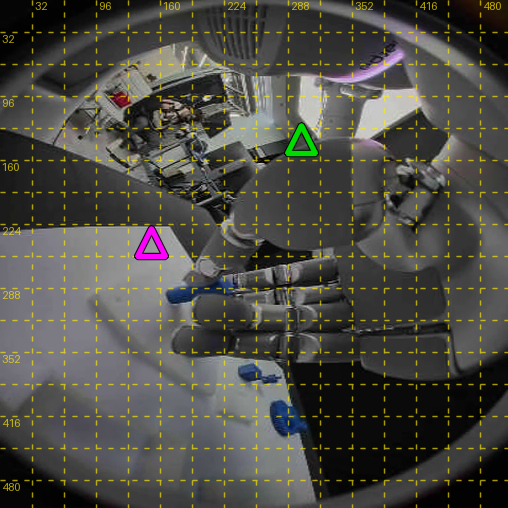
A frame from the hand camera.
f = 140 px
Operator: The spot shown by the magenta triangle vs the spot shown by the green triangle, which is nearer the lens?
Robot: The spot shown by the magenta triangle.
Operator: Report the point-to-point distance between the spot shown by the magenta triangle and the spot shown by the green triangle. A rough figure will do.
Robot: 368 cm.
